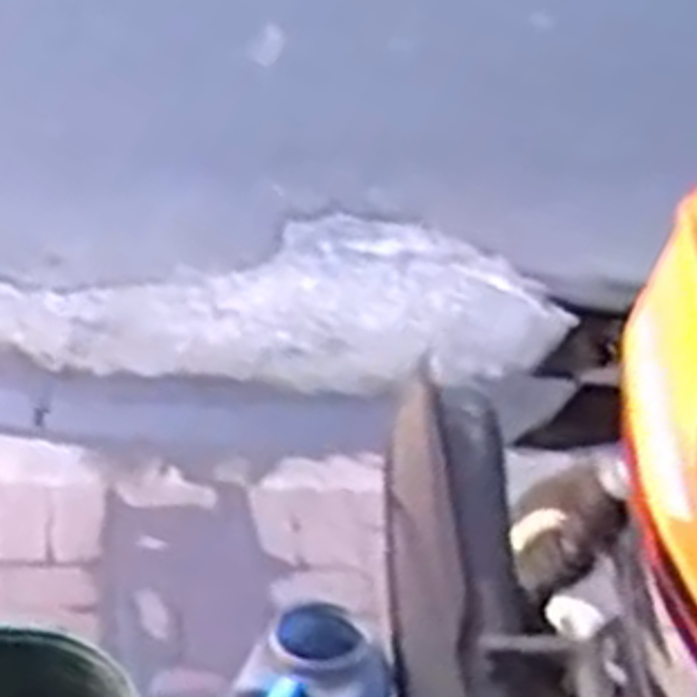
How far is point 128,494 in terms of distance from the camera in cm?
244.1

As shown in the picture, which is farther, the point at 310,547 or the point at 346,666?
the point at 310,547

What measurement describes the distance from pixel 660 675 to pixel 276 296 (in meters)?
1.695

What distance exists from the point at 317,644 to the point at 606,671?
387mm

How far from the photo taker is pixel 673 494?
137.0 centimetres

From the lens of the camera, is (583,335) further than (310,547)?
No

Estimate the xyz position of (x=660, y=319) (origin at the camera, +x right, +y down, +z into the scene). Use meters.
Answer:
(0.294, -0.026, 1.455)

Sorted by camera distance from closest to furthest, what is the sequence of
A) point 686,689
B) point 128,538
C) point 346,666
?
1. point 686,689
2. point 346,666
3. point 128,538

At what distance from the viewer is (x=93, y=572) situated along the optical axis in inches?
91.86

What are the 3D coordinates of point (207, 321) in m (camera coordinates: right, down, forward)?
(-0.269, -0.051, 2.807)

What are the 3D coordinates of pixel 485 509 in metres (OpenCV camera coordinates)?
(0.172, 0.206, 1.890)

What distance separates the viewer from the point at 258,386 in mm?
2767

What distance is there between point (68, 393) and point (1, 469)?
0.852 feet

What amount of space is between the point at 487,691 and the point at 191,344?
1.194 metres

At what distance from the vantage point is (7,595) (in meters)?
2.262

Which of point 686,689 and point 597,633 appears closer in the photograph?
point 686,689

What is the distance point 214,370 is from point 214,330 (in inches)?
3.96

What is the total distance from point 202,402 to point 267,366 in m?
0.140

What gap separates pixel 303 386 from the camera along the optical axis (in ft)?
9.109

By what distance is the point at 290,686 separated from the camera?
1.604 metres

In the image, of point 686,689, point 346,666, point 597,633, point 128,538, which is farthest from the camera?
point 128,538

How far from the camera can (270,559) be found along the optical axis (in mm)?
2442

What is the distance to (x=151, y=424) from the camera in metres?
2.785
